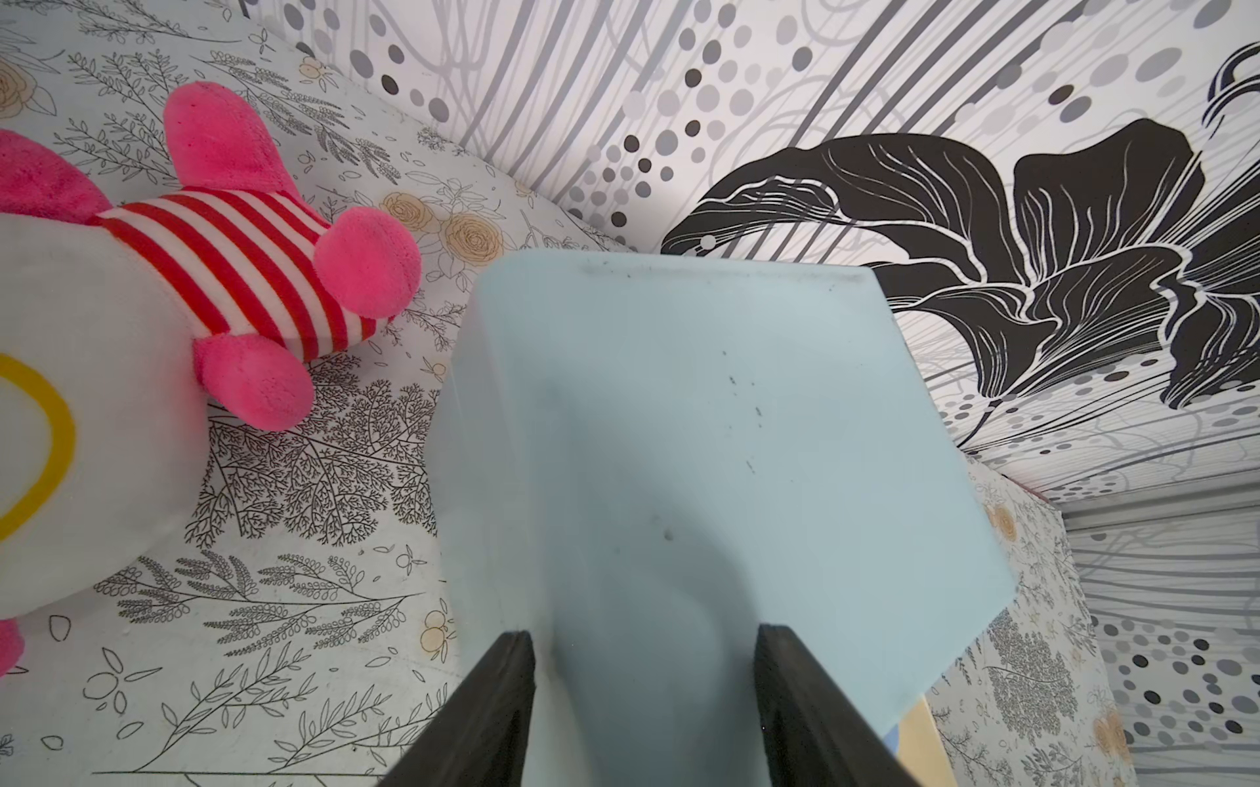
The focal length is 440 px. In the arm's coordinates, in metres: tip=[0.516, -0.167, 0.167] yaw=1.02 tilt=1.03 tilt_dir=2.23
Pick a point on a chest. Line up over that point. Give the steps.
Chest: at (682, 441)
Where the gripper would land: (638, 646)
Offset right in the picture ≈ 0.007 m
Offset up in the picture ≈ 0.042 m
Picture right, in the arm's axes = (cos(yaw), sin(yaw)) = (cos(1.02), sin(1.02)) = (0.523, 0.852)
Picture up, in the arm's axes = (-sin(yaw), cos(yaw)) = (-0.852, 0.523)
Move = offset right * picture right + offset up * picture up = 0.007 * (0.523, 0.852) + 0.042 * (-0.852, 0.523) = (-0.032, 0.028) m
Target = tip + move = (0.516, -0.167) + (-0.032, 0.028) = (0.484, -0.139) m
Length of the move = sqrt((-0.032)^2 + 0.028^2) = 0.043 m
Lined up to begin with (within 0.02 m)? 0.043 >= 0.02, so no
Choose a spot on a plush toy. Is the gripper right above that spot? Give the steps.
Plush toy: at (260, 271)
Where the gripper would land: (638, 646)
Offset right in the picture ≈ -0.111 m
Offset up in the picture ≈ 0.118 m
Picture right, in the arm's axes = (cos(yaw), sin(yaw)) = (cos(1.02), sin(1.02)) = (0.523, 0.852)
Picture up, in the arm's axes = (-sin(yaw), cos(yaw)) = (-0.852, 0.523)
Move = offset right * picture right + offset up * picture up = -0.111 * (0.523, 0.852) + 0.118 * (-0.852, 0.523) = (-0.159, -0.033) m
Target = tip + move = (0.516, -0.167) + (-0.159, -0.033) = (0.357, -0.200) m
Length of the move = sqrt((-0.159)^2 + (-0.033)^2) = 0.162 m
Lined up (within 0.02 m)? 0.162 >= 0.02, so no
